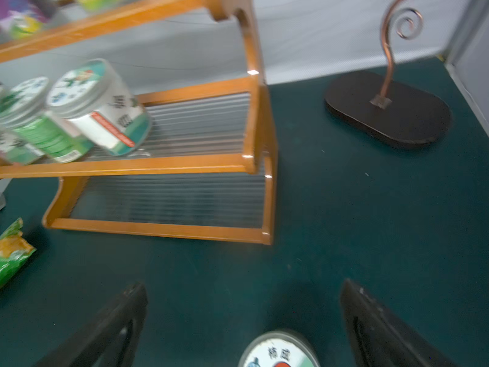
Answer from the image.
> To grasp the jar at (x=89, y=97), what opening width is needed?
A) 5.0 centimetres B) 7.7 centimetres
B) 7.7 centimetres
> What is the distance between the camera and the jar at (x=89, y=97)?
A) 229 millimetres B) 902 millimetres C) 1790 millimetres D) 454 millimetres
A) 229 millimetres
